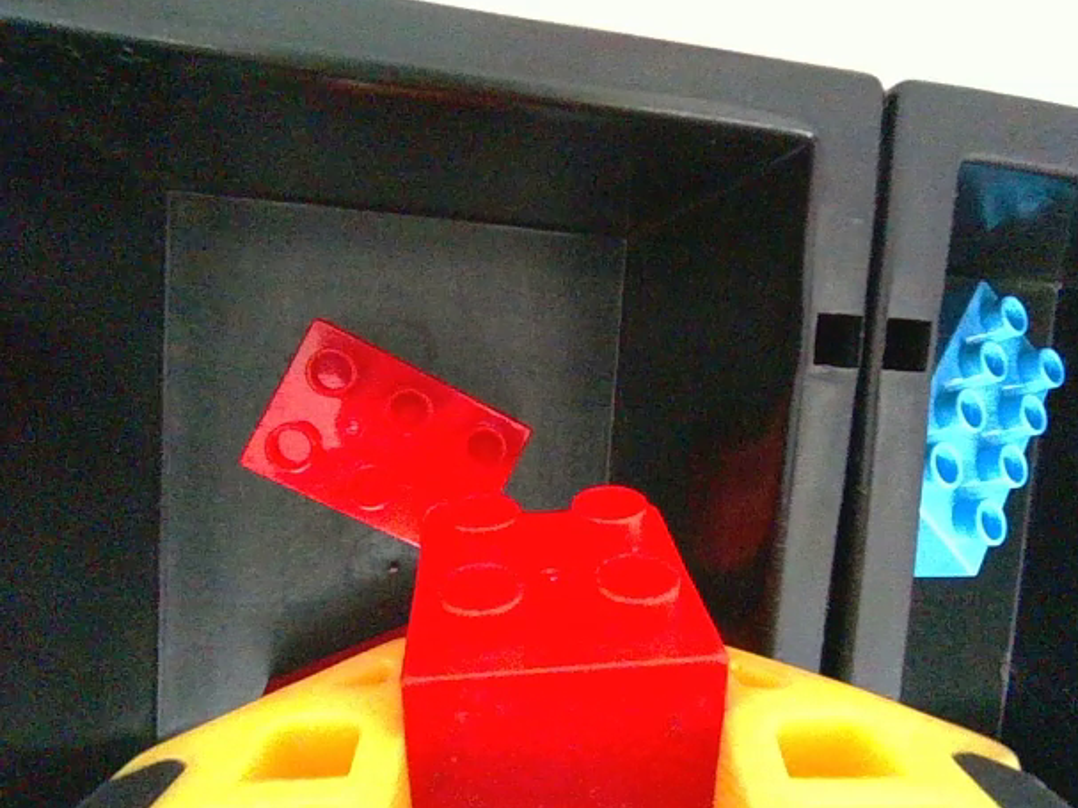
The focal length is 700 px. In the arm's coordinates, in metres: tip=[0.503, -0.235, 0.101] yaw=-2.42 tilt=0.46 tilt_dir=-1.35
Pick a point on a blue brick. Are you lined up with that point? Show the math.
Blue brick: pixel (991, 380)
Spot straight below the gripper: (564, 683)
Error right in the picture ≈ 0.104 m
Error up in the picture ≈ 0.041 m
Picture right, in the arm's axes = (cos(yaw), sin(yaw)) = (cos(-2.42), sin(-2.42)) = (-0.751, -0.661)
Picture up, in the arm's axes = (-sin(yaw), cos(yaw)) = (0.661, -0.751)
Move = error right * picture right + error up * picture up = 0.104 * (-0.751, -0.661) + 0.041 * (0.661, -0.751) = (-0.051, -0.100) m
Target = tip + move = (0.503, -0.235) + (-0.051, -0.100) = (0.452, -0.335) m
Distance to move = sqrt((-0.051)^2 + (-0.100)^2) = 0.112 m
Lined up (within 0.02 m)? 0.112 >= 0.02, so no
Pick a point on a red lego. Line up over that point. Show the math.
Red lego: pixel (565, 661)
Spot straight below the gripper: (564, 683)
Error right in the picture ≈ -0.006 m
Error up in the picture ≈ 0.015 m
Picture right, in the arm's axes = (cos(yaw), sin(yaw)) = (cos(-2.42), sin(-2.42)) = (-0.751, -0.661)
Picture up, in the arm's axes = (-sin(yaw), cos(yaw)) = (0.661, -0.751)
Move = error right * picture right + error up * picture up = -0.006 * (-0.751, -0.661) + 0.015 * (0.661, -0.751) = (0.014, -0.007) m
Target = tip + move = (0.503, -0.235) + (0.014, -0.007) = (0.517, -0.242) m
Distance to move = sqrt(0.014^2 + (-0.007)^2) = 0.016 m
Lined up before the move (within 0.02 m)? 0.016 < 0.02, so yes
